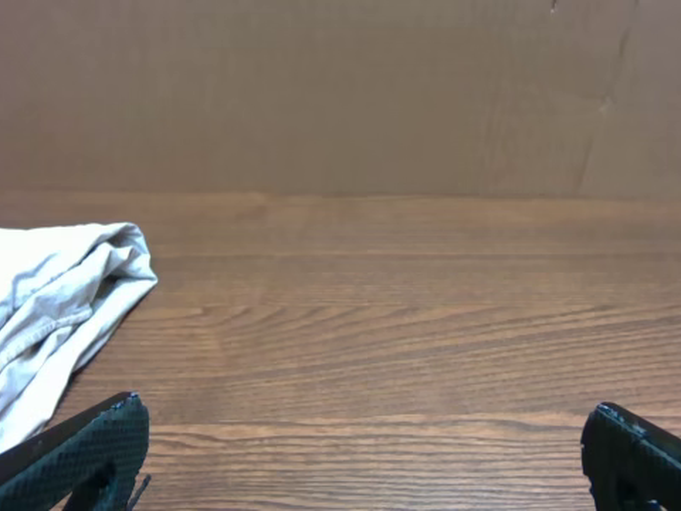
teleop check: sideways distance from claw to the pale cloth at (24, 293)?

0.232 metres left

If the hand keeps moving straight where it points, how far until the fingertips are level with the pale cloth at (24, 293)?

about 0.194 metres

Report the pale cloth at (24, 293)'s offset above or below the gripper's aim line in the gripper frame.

0.085 metres down

